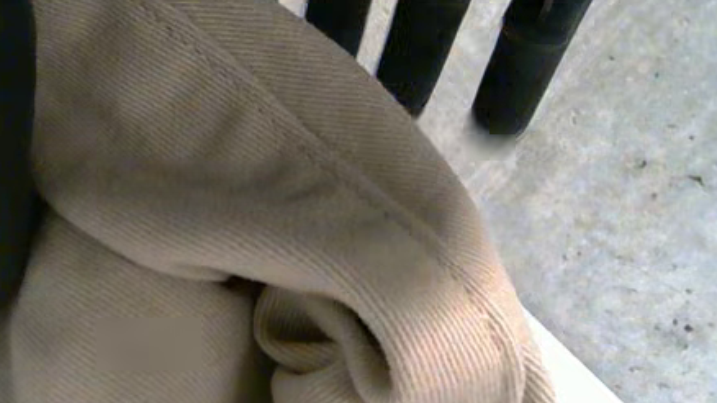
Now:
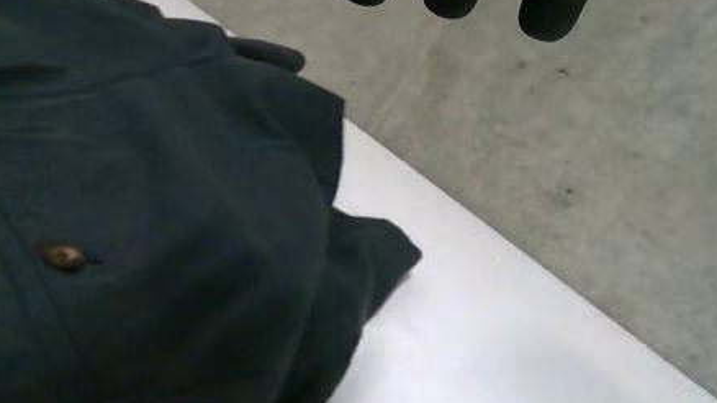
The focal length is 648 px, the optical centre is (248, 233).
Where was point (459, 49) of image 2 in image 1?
[561, 135]
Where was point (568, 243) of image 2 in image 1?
[680, 396]
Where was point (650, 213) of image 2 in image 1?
out of view
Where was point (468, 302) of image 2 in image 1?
out of view
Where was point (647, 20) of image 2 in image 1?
out of view
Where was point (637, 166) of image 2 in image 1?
out of view
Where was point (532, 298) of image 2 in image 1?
out of view
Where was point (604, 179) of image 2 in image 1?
out of view
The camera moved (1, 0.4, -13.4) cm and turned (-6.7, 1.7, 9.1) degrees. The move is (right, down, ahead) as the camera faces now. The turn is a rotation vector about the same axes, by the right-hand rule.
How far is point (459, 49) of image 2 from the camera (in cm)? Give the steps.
Match in image 1: (561, 135)
Lens distortion: small
Without the rotation = (561, 135) rotated by (6.7, -1.7, -9.1) degrees = (521, 10)
Parallax in x = 521 - 459 = 62 px
Pixels from centre = 521 - 248 = 273 px
Depth = (focal length * move right - pixels from centre * move ahead) / parallax = (648 * 1 - 273 * (-13.4)) / 62 = (648 - (-3658.2)) / 62 = 4306.2 / 62 = 69.5 cm
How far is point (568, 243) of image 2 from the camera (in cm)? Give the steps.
Match in image 1: (680, 396)
Lens distortion: small
Without the rotation = (680, 396) rotated by (6.7, -1.7, -9.1) degrees = (660, 250)
Parallax in x = 660 - 568 = 92 px
Pixels from centre = 660 - 248 = 412 px
Depth = (focal length * move right - pixels from centre * move ahead) / parallax = (648 * 1 - 412 * (-13.4)) / 92 = (648 - (-5520.8)) / 92 = 6168.8 / 92 = 67.1 cm
